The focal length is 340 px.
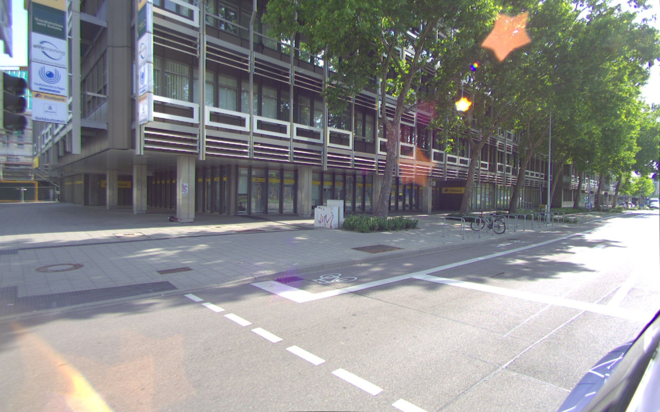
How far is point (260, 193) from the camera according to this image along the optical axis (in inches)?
963

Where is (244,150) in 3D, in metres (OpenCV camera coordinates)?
(-3.91, -2.41, 16.37)

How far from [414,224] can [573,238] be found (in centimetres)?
664

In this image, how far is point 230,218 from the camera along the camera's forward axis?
60.1 feet

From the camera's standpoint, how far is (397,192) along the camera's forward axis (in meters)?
32.7

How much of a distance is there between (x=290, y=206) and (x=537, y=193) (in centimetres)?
4616

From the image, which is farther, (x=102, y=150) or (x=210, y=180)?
(x=210, y=180)

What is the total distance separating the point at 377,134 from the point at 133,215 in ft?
56.4

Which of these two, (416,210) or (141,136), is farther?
(416,210)

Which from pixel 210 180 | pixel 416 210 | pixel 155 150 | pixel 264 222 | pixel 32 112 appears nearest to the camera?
pixel 32 112

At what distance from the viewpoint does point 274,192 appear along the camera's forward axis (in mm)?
22984

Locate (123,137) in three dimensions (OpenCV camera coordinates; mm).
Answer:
(-8237, -2514, 13900)

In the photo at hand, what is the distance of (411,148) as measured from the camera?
2870 cm

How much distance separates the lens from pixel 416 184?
115 ft

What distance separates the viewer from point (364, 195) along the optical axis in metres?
29.1

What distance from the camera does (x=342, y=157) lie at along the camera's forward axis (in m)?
22.8

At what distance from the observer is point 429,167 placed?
28.3 metres

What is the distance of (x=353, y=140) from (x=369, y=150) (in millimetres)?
2969

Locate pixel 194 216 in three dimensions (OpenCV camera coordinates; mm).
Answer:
(-7266, 783, 18902)

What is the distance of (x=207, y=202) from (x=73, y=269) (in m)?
16.7

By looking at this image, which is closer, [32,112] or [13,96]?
[13,96]

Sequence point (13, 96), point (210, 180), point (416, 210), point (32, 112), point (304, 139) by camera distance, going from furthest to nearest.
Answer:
point (416, 210) > point (210, 180) > point (304, 139) > point (32, 112) > point (13, 96)

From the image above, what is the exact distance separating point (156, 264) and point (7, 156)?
58.8 metres
